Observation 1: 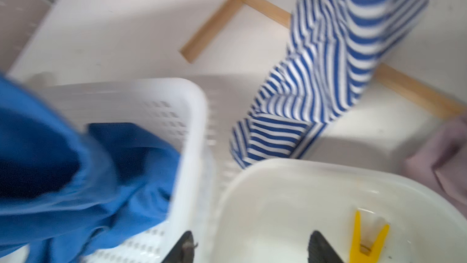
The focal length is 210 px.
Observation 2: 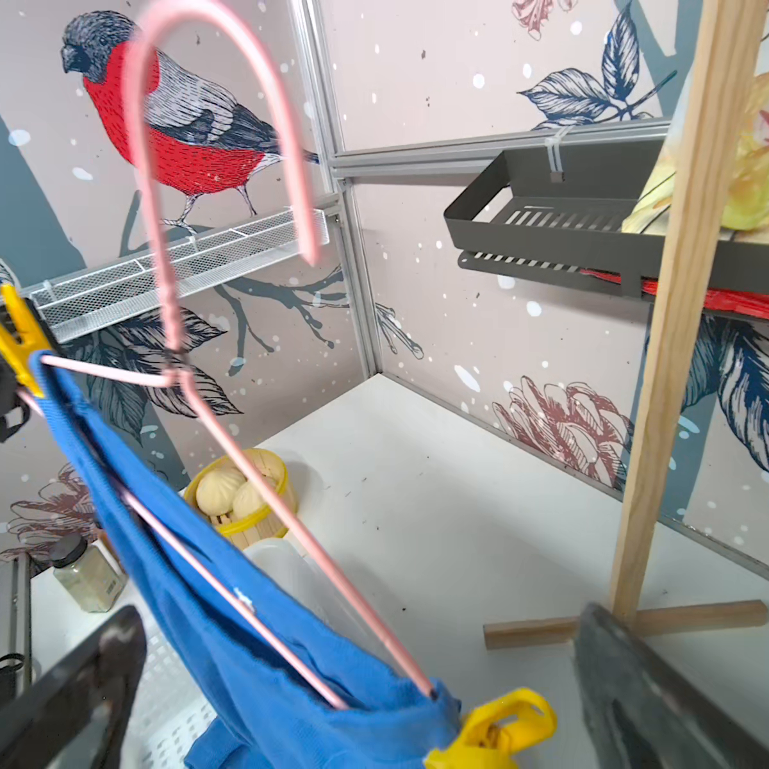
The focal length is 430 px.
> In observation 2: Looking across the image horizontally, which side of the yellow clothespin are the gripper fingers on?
right
